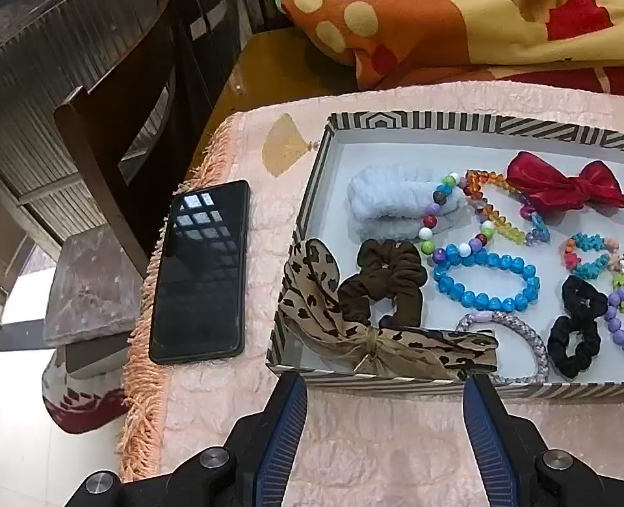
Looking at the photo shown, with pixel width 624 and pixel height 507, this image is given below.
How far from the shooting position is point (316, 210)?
0.989 feet

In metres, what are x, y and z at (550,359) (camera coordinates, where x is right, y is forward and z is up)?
(0.146, 0.209, -0.065)

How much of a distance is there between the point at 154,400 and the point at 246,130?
25.4 cm

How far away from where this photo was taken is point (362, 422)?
221mm

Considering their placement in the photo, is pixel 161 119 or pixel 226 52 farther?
pixel 226 52

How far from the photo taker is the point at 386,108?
35.5 centimetres

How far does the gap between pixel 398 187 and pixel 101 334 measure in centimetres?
63.2

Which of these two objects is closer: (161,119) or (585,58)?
(585,58)

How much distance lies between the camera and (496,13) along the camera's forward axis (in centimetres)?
29.9

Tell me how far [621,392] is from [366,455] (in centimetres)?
16.0

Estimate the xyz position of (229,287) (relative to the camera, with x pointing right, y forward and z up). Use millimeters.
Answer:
(-61, 289, -24)

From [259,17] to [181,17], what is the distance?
0.447ft

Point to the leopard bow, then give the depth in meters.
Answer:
(368, 329), 0.228 meters

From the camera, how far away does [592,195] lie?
256 mm

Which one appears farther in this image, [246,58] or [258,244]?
[246,58]

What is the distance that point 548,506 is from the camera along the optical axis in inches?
2.20

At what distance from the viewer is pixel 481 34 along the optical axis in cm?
31.4

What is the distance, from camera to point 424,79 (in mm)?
373
